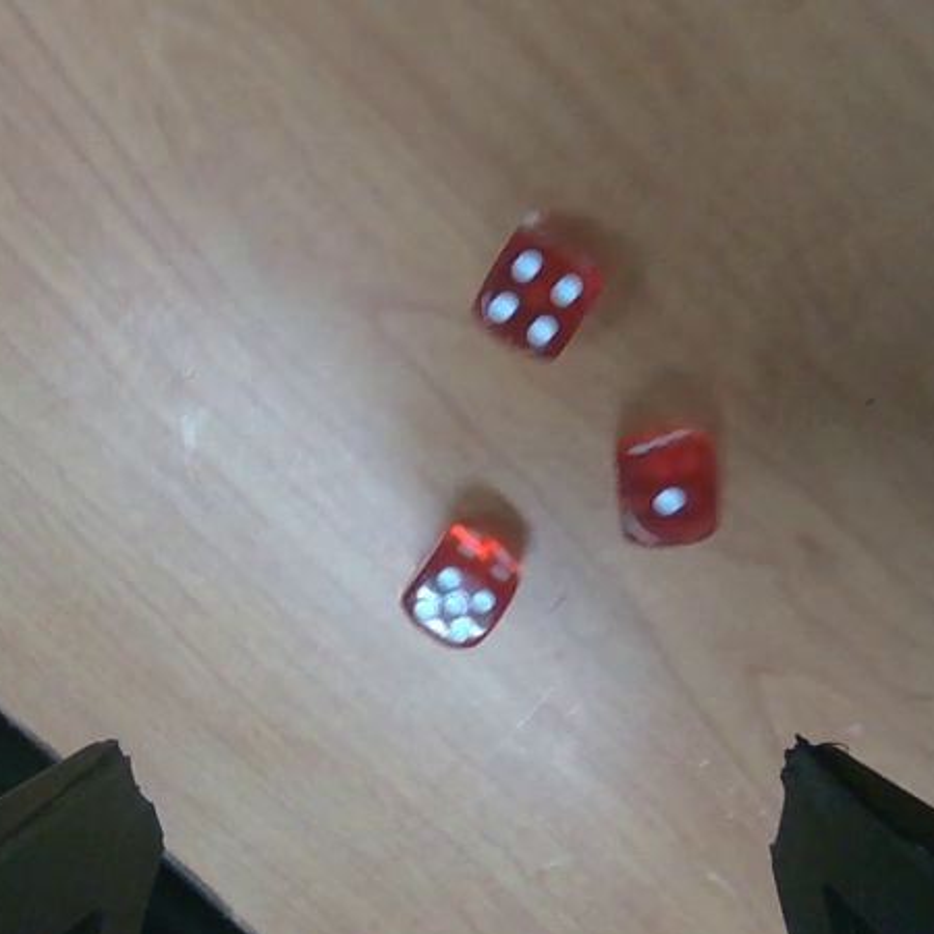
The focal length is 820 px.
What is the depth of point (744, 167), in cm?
12.6
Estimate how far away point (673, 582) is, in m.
0.148
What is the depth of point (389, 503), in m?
0.152
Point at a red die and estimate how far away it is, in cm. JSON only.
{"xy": [461, 590], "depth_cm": 13.8}
